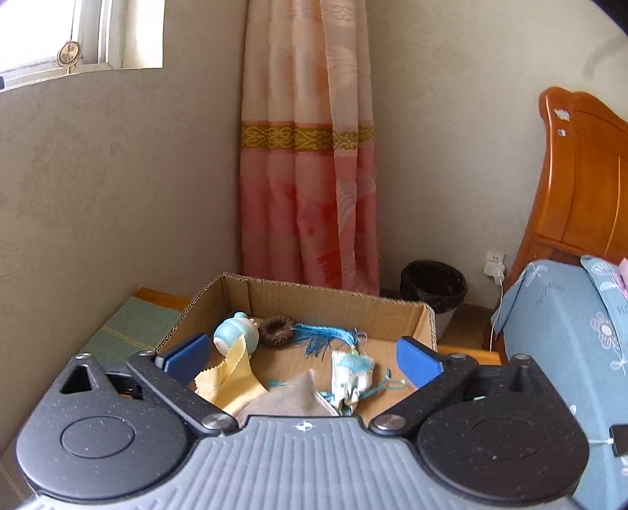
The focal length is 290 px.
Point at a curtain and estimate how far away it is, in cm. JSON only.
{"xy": [306, 176], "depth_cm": 65.4}
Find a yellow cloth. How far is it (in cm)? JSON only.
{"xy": [232, 383], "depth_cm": 26.0}
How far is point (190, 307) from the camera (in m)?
0.292
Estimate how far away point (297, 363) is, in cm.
30.9
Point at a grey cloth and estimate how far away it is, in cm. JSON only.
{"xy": [290, 399], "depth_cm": 24.3}
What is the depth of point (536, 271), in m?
0.713
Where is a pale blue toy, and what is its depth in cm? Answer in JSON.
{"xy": [235, 335], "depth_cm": 28.4}
